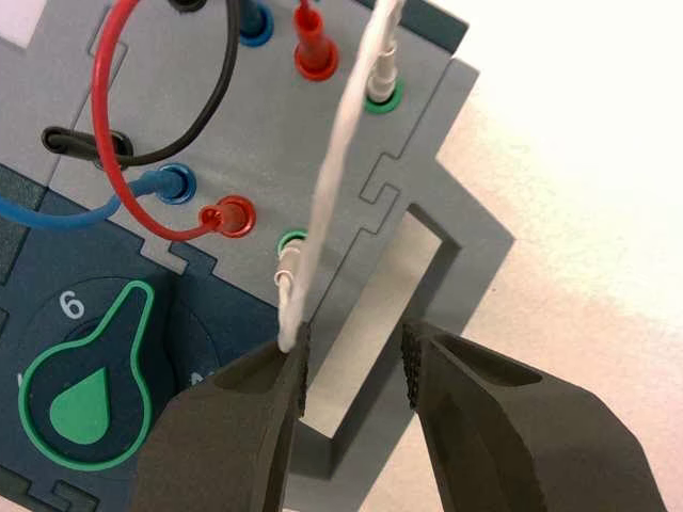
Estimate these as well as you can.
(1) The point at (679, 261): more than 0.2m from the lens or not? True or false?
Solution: True.
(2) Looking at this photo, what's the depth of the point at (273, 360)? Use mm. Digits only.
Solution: 103
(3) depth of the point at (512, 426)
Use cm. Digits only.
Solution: 7.6
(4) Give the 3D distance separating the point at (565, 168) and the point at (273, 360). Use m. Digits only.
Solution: 0.196
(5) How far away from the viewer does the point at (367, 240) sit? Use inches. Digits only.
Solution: 5.7
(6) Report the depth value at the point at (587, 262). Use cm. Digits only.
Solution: 23.9
